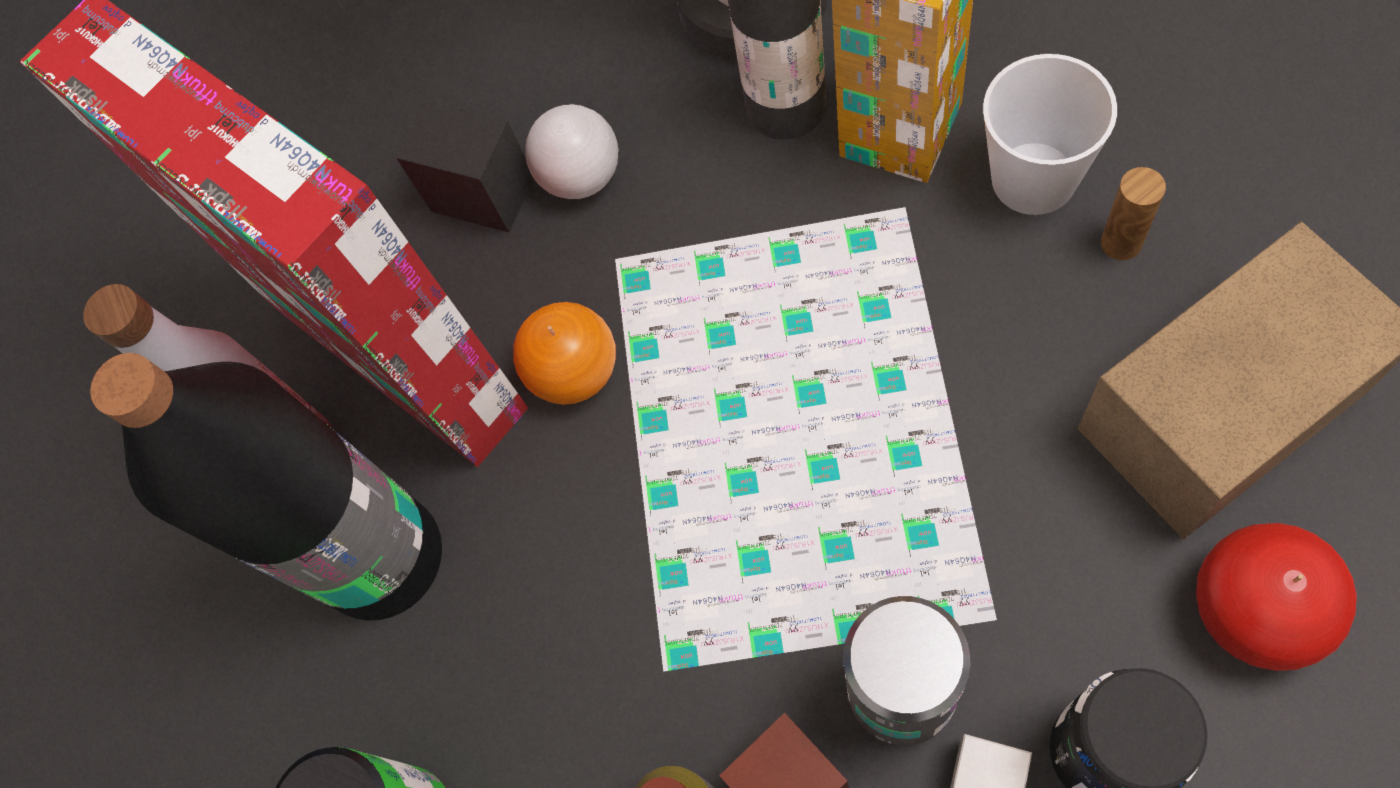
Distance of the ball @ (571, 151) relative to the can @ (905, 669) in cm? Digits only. 42.7
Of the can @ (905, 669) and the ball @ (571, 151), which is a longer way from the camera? ball
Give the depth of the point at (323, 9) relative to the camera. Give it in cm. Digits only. 102.3
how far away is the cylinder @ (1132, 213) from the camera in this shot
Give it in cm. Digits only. 79.4
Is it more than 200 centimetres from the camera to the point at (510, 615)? no
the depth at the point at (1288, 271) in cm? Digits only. 73.7
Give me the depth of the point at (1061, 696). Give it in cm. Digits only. 75.3
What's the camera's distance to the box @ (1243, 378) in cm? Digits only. 71.7
